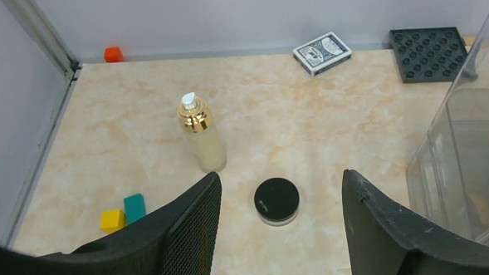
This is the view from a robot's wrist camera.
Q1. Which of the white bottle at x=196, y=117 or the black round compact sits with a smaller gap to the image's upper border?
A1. the white bottle

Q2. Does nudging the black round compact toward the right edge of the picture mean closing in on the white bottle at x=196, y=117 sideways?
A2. no

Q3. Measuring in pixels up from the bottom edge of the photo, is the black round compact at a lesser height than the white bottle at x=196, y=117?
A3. yes

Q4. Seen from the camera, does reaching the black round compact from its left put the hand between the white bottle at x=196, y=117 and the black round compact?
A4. yes

